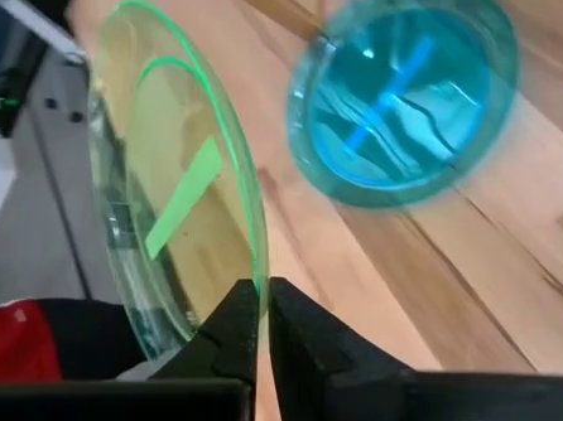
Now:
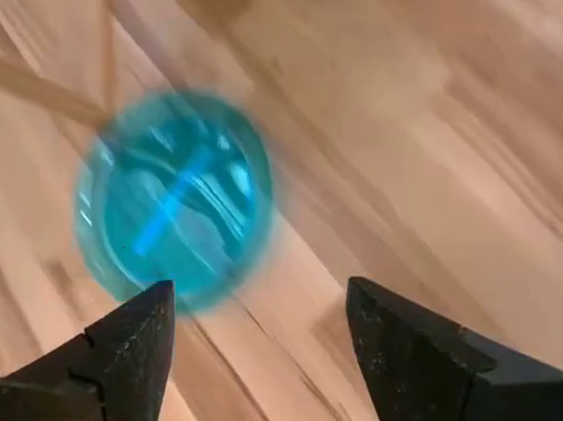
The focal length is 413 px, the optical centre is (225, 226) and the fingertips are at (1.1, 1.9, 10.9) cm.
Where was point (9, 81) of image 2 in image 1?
out of view
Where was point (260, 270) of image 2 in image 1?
[490, 158]
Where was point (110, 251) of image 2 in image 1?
[319, 152]
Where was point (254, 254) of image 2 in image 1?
[483, 142]
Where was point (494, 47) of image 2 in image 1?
out of view
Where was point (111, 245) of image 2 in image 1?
[321, 145]
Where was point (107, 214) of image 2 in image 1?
[317, 116]
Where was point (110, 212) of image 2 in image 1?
[320, 114]
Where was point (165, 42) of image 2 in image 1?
out of view
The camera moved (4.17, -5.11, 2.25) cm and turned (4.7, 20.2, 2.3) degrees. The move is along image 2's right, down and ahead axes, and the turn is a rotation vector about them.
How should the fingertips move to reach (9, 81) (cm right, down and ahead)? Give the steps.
Match in image 1: out of view, so can't triangulate
Depth ≈ 26.7 cm
Right of the camera ≈ -14.1 cm
Down from the camera ≈ -9.5 cm
Offset = (right, down, depth) - fingertips = (-14.1, -9.5, 26.7) - (1.1, 1.9, 10.9) = (-15.2, -11.4, 15.8) cm
Would the fingertips close on that exact spot? no
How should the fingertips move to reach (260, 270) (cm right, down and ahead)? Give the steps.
Match in image 1: (490, 158)
Lens distortion: small
Corrected for the turn = (490, 158) rotated by (-4.7, -20.2, -2.3) degrees = (313, 193)
Disparity in y = 193 - 270 = -77 px
Pixels from centre = 193 - 226 = -33 px
Depth = (focal length · move down - pixels from centre · move ahead) / disparity = (413 · (-5.11) - (-33) · 2.25) / (-77) = (-2110.43 - (-74.25)) / (-77) = -2036.18 / (-77) = 26.4 cm
Right of the camera = (x - centre x) · depth / focal length = (260 - 225) · 26.4 / 413 = 2.2 cm
Down from the camera = (y - centre y) · depth / focal length = (270 - 226) · 26.4 / 413 = 2.8 cm
Offset = (right, down, depth) - fingertips = (2.2, 2.8, 26.4) - (1.1, 1.9, 10.9) = (1.1, 0.9, 15.5) cm
Would the fingertips close on that exact spot? no
